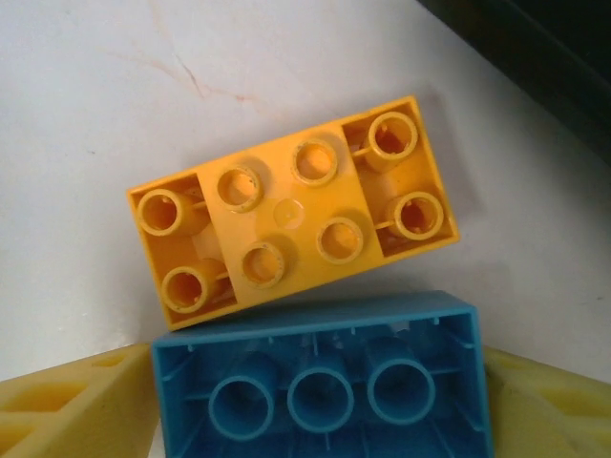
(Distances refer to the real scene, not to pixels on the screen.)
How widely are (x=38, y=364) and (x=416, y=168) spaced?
10.8 cm

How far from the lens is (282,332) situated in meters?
0.072

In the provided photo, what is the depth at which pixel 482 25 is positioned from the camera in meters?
0.065

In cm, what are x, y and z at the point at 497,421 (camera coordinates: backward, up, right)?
(-7.4, -3.8, 3.9)

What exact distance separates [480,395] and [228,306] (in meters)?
0.052

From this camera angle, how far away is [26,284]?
0.325ft

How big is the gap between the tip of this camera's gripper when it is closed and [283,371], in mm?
11

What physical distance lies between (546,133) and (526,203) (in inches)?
0.72

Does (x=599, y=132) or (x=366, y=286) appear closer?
(x=599, y=132)

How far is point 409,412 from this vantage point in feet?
0.243

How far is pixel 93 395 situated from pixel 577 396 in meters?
0.090

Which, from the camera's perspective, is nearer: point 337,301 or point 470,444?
point 470,444

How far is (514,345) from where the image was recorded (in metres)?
0.093

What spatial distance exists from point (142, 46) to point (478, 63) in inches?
3.39

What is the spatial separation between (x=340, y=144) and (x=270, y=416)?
5.6 centimetres

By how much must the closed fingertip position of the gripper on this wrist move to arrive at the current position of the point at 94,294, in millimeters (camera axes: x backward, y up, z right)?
(-4, 16, -56)

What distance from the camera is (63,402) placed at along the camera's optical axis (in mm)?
73

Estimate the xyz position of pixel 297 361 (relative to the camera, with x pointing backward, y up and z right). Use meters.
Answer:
(-0.084, -0.030, -0.001)

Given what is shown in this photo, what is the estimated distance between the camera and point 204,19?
0.096 meters

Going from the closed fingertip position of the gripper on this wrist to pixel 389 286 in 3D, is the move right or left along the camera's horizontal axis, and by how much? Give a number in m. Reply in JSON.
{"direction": "right", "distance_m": 0.020}

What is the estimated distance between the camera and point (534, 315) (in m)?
0.093

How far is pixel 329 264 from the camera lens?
7.5cm

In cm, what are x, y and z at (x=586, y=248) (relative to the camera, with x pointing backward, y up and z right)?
(-9.2, -0.5, 7.0)
